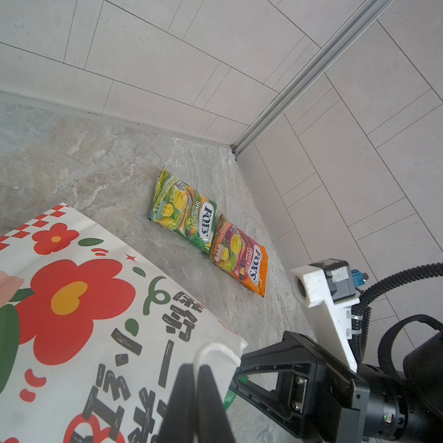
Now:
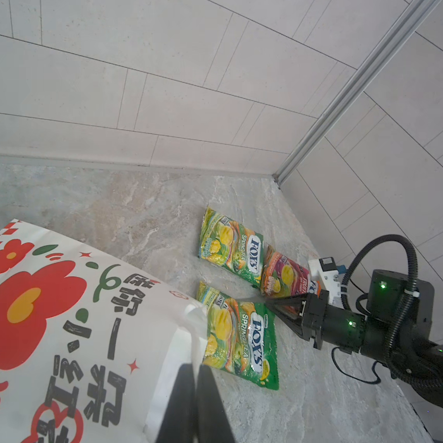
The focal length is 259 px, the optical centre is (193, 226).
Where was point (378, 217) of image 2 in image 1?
[321, 197]
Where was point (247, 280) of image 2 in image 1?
[197, 246]
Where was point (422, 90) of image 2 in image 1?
[373, 80]
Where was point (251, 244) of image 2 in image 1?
[205, 211]
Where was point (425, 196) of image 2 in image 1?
[361, 180]
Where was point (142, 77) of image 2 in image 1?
[97, 3]
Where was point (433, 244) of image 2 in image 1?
[362, 225]
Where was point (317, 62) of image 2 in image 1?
[287, 31]
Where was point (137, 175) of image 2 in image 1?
[86, 123]
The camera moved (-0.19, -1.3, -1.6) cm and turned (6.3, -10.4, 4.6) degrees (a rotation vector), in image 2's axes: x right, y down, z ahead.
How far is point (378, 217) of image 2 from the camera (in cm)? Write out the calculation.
Same point in image 1: (321, 197)
Lens distortion: small
With the camera's turn undone = (321, 197) rotated by (-6.3, 10.4, -4.6) degrees = (382, 211)
Parallax in y = 211 - 217 = -6 px, too small to triangulate
Depth by eye ~ 65.0 cm
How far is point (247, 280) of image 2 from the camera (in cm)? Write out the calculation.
Same point in image 1: (197, 246)
Lens distortion: small
With the camera's turn undone = (197, 246) rotated by (-6.3, 10.4, -4.6) degrees = (248, 273)
Parallax in y = 273 - 280 = -7 px, too small to triangulate
Depth by eye ~ 55.9 cm
